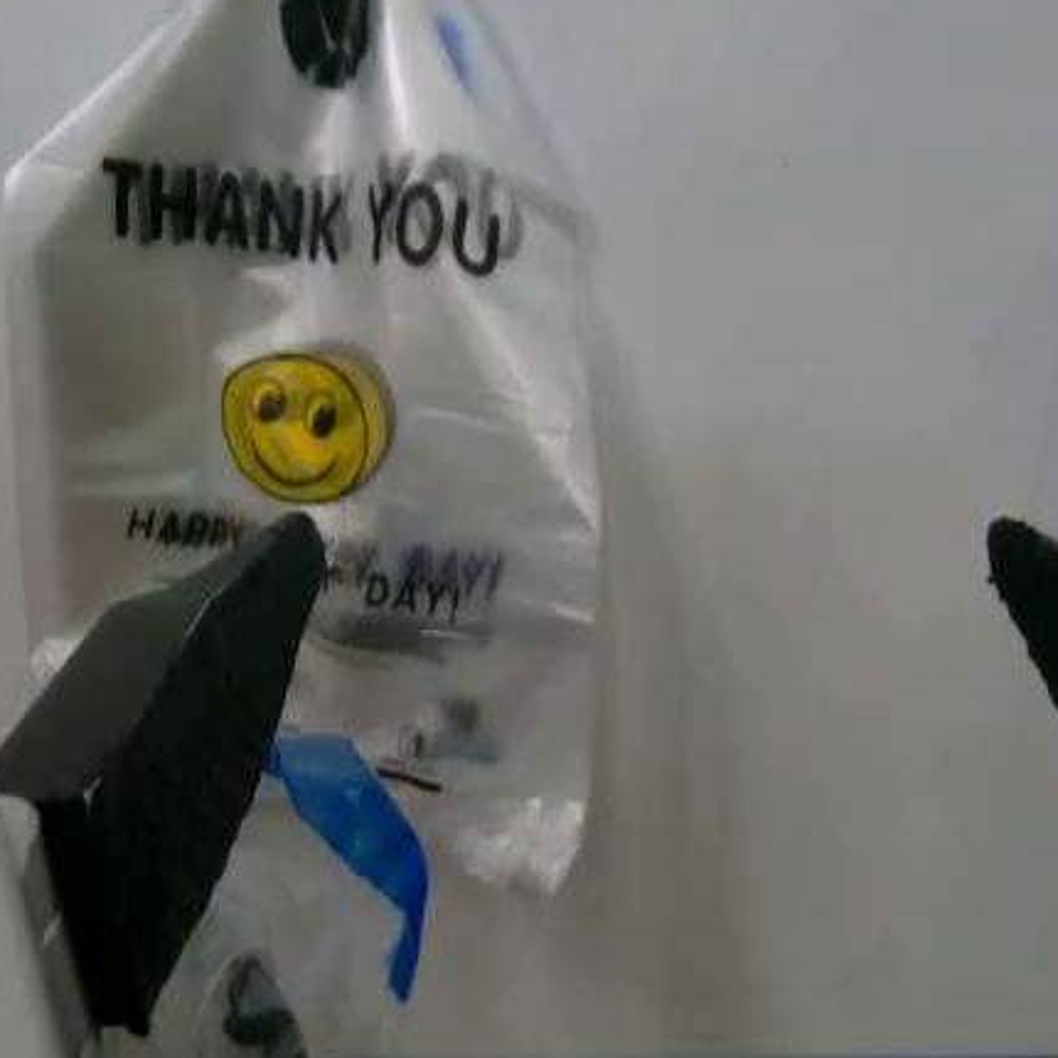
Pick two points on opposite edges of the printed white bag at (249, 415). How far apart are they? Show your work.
True span ≈ 29.9 cm
Edges: (15, 424), (586, 404)
Span in the image = √((586 - 15)² + (424 - 404)²) = 571 px
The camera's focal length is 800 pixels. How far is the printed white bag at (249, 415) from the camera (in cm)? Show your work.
Depth = focal length × true span / span in the image = 800 × 29.9 / 571 = 41.9 cm
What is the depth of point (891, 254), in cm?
40.6
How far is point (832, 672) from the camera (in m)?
0.434
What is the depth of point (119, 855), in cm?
7.1
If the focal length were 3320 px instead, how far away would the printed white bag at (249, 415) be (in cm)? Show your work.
Depth = focal length × true span / span in the image = 3320 × 29.9 / 571 = 173.8 cm
